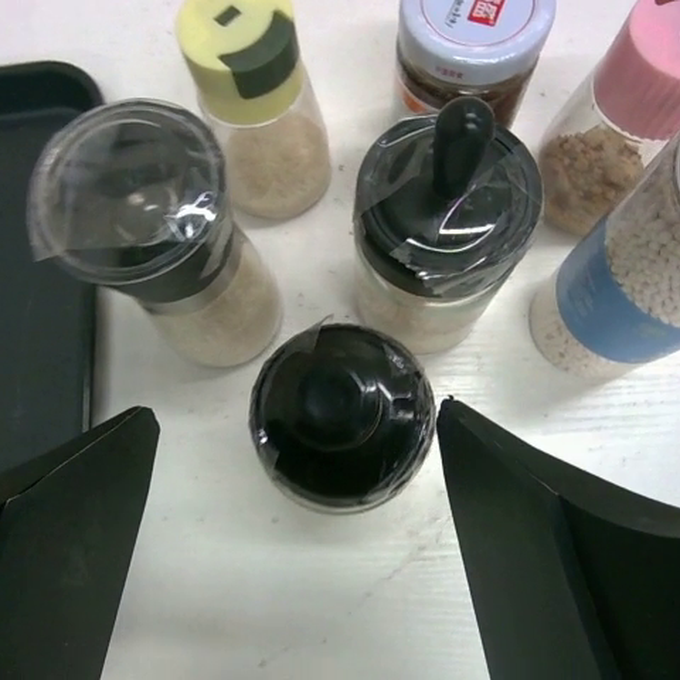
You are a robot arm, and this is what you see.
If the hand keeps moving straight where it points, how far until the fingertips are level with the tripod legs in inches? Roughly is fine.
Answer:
I can't see the tripod legs here.
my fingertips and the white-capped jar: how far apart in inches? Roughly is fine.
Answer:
7 inches.
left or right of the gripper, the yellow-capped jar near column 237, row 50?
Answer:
Left.
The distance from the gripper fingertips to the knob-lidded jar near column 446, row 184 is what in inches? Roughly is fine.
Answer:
3 inches.
